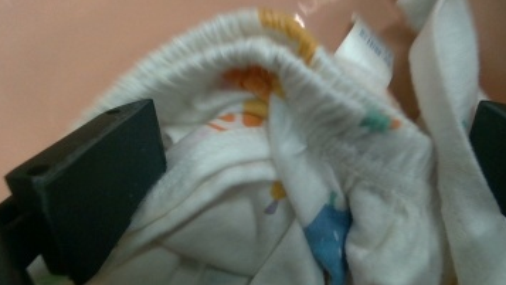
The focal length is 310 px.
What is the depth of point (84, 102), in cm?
10.6
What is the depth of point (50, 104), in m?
0.105
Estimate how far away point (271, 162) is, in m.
0.090
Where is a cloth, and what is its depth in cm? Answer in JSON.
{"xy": [318, 206], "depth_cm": 9.2}
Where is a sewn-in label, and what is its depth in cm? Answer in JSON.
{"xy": [362, 50], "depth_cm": 9.5}
